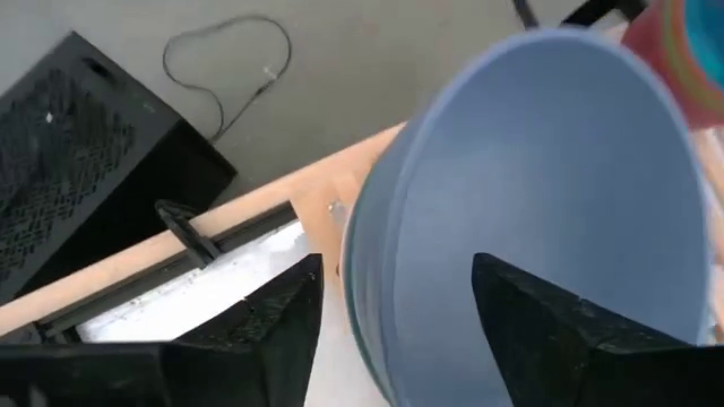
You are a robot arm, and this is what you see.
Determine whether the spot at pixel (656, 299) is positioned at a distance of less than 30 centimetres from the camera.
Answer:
yes
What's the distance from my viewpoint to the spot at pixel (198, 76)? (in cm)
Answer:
The camera is separated from the spot at pixel (198, 76) by 121.3 centimetres.
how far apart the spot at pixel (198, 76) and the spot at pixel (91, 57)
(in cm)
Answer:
The distance from the spot at pixel (198, 76) to the spot at pixel (91, 57) is 62.3 centimetres.
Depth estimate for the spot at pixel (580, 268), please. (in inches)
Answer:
The camera is separated from the spot at pixel (580, 268) by 7.3 inches.
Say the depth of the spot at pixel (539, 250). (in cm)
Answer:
Relative to the camera, the spot at pixel (539, 250) sits at a depth of 19.3 centimetres.
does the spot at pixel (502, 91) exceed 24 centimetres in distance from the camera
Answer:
no
